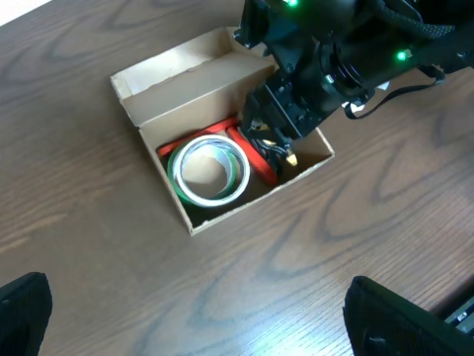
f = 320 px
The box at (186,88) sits three hundred seventy-one millimetres from the gripper's fingertips.
